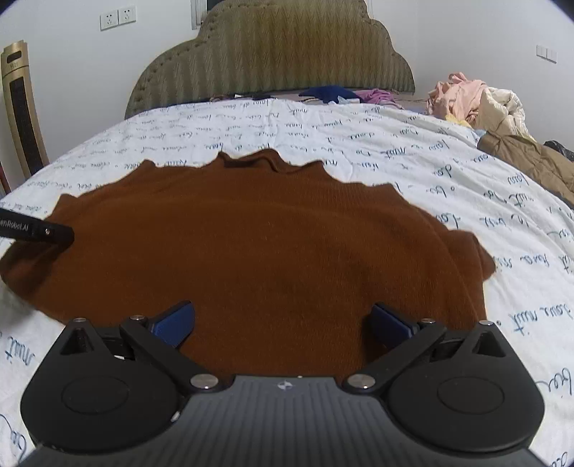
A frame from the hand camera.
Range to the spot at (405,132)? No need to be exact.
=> approx. 0.47 metres
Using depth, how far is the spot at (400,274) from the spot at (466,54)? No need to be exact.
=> approx. 2.30 metres
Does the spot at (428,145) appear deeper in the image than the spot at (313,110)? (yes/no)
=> no
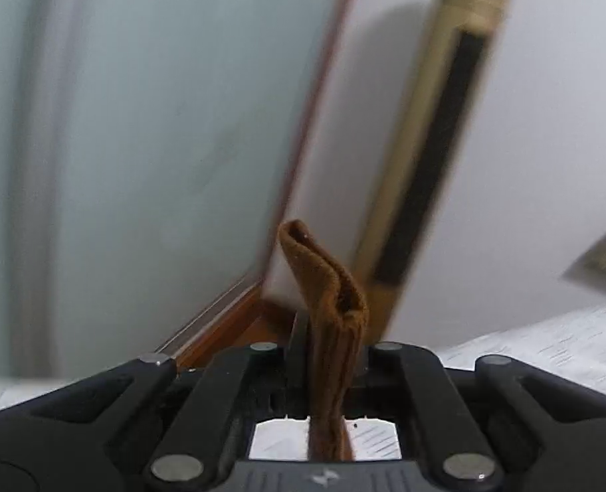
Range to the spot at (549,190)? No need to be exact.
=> approx. 1.04 metres
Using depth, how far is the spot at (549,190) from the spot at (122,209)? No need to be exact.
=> approx. 0.91 metres
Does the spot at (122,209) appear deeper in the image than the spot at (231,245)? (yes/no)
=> no
